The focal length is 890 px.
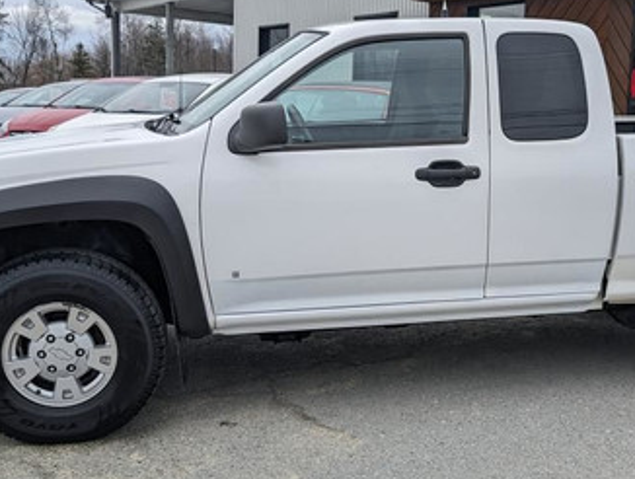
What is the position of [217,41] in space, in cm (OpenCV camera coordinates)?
(-744, -1491, 6807)

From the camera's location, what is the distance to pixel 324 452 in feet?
12.7

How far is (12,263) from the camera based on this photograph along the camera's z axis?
401cm

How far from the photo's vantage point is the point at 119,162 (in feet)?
13.0

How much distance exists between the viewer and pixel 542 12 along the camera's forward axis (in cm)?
1012

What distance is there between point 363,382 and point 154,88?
8.15 meters

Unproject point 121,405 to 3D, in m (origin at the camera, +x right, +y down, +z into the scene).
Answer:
(-0.84, 0.72, 4.01)

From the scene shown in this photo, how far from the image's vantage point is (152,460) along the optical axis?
3.87m

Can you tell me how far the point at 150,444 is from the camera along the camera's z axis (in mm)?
4028

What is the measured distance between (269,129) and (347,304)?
92cm

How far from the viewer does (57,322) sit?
13.1ft

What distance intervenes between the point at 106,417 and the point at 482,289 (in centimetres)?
180

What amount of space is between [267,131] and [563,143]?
4.79 ft

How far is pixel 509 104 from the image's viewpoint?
4.20 meters

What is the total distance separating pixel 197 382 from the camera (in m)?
4.82

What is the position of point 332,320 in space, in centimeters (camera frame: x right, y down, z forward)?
(7, 38, 417)

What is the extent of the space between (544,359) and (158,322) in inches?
90.1

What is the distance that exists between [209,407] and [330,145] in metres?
1.43
